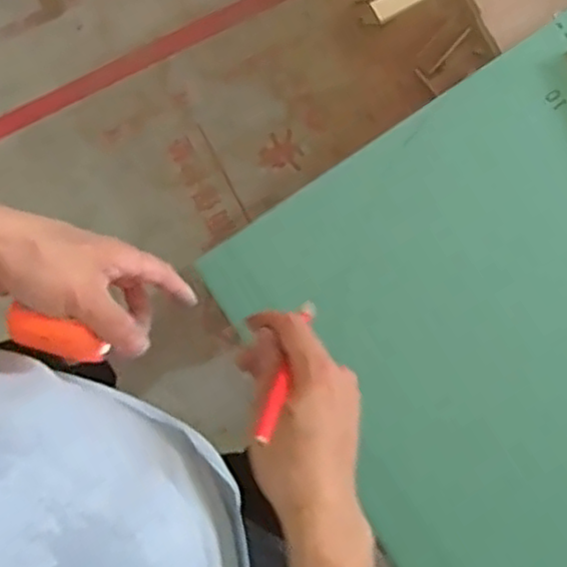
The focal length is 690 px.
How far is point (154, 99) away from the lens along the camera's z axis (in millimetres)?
1401

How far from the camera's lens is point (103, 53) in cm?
140.7

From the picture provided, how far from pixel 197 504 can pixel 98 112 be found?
1121mm

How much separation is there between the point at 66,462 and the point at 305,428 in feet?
0.451

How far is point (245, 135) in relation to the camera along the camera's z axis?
1395 mm

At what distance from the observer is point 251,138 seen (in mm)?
1394

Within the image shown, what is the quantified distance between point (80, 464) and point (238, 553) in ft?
0.466

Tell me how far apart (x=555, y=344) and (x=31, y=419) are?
1.577 ft

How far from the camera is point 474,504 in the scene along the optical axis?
2.232ft

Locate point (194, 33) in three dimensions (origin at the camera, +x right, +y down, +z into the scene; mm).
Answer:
(-182, -524, 1412)

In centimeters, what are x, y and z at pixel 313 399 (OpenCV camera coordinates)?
(2.1, 7.1, 44.5)

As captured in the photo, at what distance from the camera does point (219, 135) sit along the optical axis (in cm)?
140.2

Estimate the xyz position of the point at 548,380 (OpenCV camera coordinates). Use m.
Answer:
(0.263, 0.094, 0.668)

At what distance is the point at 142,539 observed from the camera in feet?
1.186

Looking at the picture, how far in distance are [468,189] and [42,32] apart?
3.515 feet

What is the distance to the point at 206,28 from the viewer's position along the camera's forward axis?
141.1cm

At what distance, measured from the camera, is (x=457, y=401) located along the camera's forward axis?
71.6 cm
